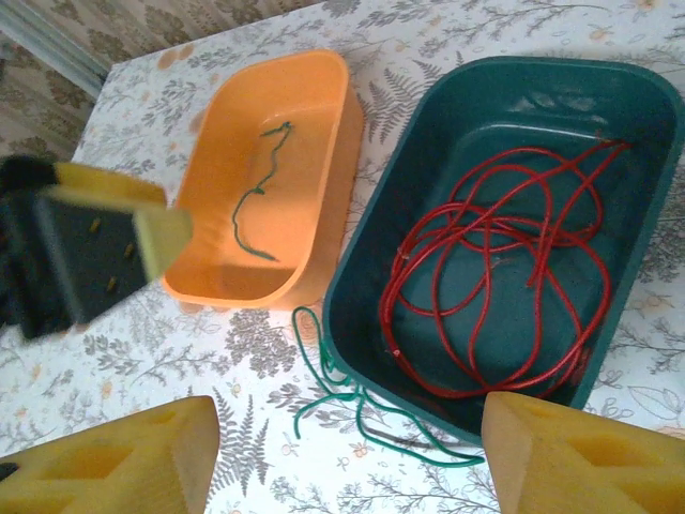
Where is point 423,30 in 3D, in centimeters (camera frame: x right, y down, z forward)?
(7.9, -22.9, 42.1)

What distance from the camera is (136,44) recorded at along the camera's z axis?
67.1 centimetres

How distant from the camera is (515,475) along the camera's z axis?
7.8 cm

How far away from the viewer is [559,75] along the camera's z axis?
0.913 ft

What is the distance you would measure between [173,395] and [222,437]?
2.89 inches

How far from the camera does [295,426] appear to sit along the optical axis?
333 millimetres

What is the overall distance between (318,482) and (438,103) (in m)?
0.298

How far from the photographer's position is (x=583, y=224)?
288 mm

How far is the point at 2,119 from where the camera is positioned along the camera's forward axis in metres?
0.640

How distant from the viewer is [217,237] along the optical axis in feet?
1.403

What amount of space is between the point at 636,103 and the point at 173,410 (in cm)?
30.5

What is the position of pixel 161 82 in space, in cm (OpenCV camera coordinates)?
(-27.3, -25.7, 61.3)

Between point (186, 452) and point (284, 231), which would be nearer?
point (186, 452)

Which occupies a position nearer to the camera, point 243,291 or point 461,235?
point 461,235

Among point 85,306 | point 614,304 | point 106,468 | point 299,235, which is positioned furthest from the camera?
point 299,235

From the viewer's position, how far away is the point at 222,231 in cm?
43.0

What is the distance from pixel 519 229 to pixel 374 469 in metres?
0.202

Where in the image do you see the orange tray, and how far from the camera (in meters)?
(215, 161), 0.426 meters
